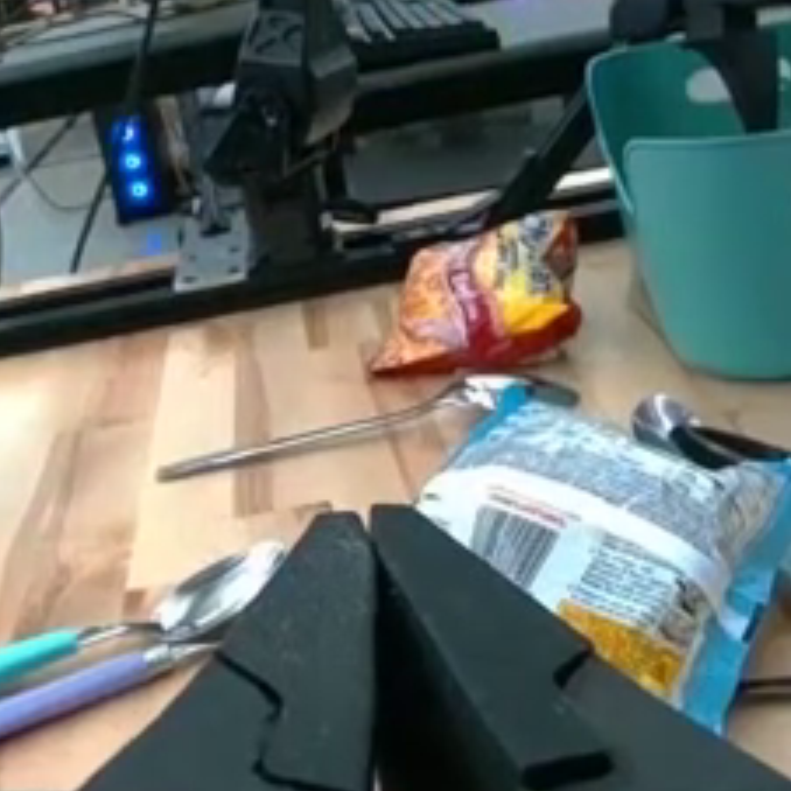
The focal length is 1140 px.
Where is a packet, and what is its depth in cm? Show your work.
Position in the image: (638, 540)
Edge pixels: (442, 469), (769, 603)
Span in pixels = √((769 - 442)² + (603 - 469)²) = 353 px
Actual span ≈ 10.5 cm
Distance from the camera = focal length × actual span / span in pixels = 1140 × 10.5 / 353 = 33.9 cm
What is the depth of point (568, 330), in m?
0.580
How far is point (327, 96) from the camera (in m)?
0.703
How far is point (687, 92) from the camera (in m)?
0.679
